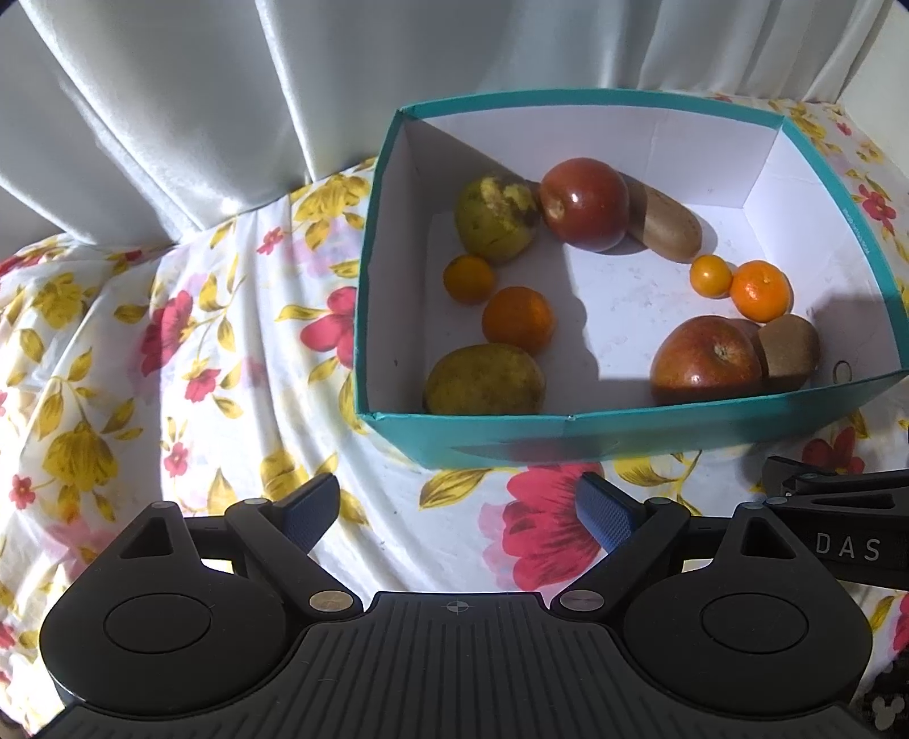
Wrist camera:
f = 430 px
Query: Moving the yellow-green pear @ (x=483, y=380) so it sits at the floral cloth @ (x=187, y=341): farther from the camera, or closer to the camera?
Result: farther
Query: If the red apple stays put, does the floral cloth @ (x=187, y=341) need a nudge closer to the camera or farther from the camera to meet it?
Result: closer
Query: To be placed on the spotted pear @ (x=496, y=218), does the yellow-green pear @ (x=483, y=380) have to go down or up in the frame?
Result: up
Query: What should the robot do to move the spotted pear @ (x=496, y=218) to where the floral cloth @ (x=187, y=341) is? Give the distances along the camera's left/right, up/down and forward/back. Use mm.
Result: left: 261 mm, down: 69 mm, forward: 67 mm
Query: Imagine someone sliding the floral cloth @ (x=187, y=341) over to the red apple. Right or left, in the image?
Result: right
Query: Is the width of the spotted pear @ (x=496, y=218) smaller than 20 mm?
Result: no
